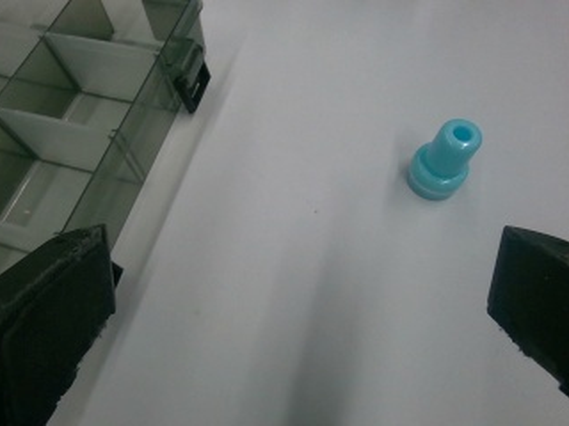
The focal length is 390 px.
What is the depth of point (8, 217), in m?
0.193
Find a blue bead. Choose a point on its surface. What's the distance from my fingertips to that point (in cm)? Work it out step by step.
Where the fingertips would meet: pixel (299, 238), depth ≈ 11.4 cm
Blue bead: pixel (438, 171), depth ≈ 17.7 cm
Forward = object depth - fingertip depth = 17.7 - 11.4 = 6.3 cm
Right of the fingertips ≈ 6.9 cm
Down from the fingertips ≈ -2.7 cm
Straight-line distance = √(forward² + right² + down²) = √(6.3² + 6.9² + (-2.7)²) = 9.7 cm
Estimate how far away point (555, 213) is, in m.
0.188
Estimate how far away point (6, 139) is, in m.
0.184
